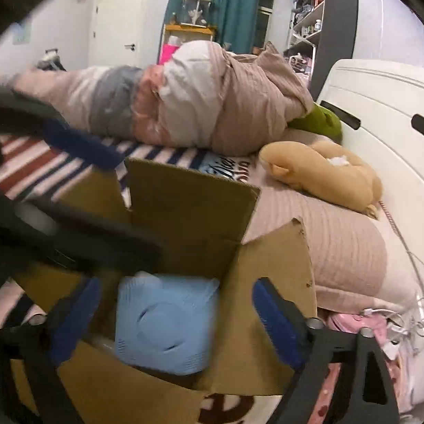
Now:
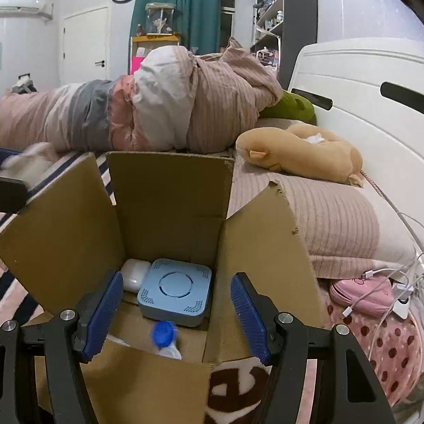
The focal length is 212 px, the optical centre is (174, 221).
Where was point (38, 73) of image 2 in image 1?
[66, 49]
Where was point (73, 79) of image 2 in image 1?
[101, 60]
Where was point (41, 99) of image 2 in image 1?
[65, 79]
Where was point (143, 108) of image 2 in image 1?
[169, 102]
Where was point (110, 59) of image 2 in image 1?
[140, 44]
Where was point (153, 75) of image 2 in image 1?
[184, 69]
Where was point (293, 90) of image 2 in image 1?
[322, 103]
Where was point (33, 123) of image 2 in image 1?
[56, 101]
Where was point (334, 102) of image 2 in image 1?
[362, 123]
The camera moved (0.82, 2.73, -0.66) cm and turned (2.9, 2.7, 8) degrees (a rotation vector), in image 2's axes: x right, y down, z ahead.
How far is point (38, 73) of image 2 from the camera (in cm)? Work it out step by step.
In image 1: (66, 49)
Lens distortion: too large to triangulate
Depth: about 201.3 cm
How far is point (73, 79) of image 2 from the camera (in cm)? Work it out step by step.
In image 1: (101, 60)
Lens distortion: too large to triangulate
Depth: about 255.6 cm
